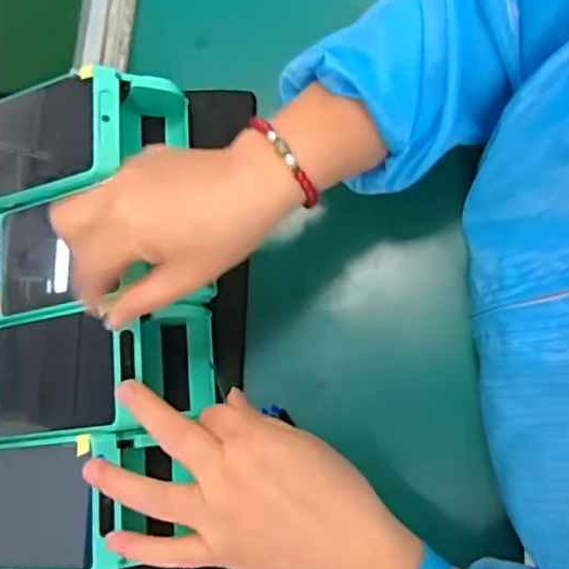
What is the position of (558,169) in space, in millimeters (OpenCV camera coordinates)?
(127, -53, 263)

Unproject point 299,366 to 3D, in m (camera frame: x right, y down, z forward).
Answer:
(0.012, 0.056, 0.412)

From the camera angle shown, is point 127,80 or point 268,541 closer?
point 268,541

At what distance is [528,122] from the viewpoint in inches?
10.41

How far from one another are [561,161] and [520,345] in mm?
88

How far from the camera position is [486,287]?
301mm

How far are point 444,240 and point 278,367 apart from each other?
0.553 feet

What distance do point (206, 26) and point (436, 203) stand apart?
220 millimetres

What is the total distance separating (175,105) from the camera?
17.07 inches

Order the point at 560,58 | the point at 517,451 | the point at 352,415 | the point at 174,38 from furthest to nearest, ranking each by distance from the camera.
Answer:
the point at 174,38
the point at 352,415
the point at 517,451
the point at 560,58

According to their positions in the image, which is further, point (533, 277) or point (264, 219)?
point (264, 219)

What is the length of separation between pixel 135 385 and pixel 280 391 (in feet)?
0.304

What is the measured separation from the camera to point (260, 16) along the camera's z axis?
0.466 meters

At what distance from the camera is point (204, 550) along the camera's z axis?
31.2 cm

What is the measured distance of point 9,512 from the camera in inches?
15.35

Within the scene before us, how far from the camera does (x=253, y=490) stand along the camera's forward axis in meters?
0.310

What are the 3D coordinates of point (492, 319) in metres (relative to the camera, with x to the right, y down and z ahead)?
(0.106, 0.018, 0.291)

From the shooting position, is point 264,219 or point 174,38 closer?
point 264,219

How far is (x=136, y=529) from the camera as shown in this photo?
33.2 centimetres

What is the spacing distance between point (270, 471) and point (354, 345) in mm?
145

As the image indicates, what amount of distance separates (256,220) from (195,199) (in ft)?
0.105

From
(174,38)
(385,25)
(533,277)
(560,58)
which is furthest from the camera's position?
(174,38)

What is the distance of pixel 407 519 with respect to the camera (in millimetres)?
375
